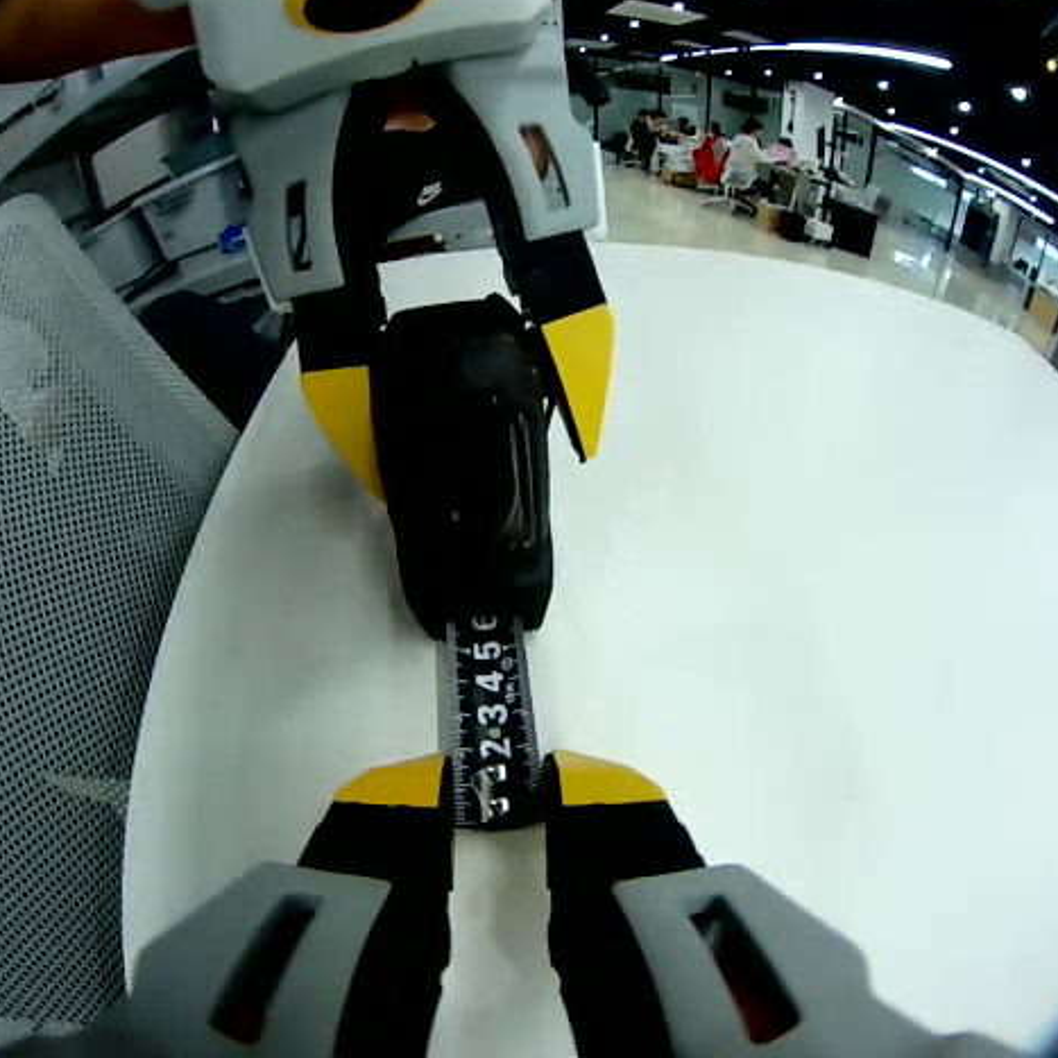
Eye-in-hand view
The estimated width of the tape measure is 2.2 centimetres.
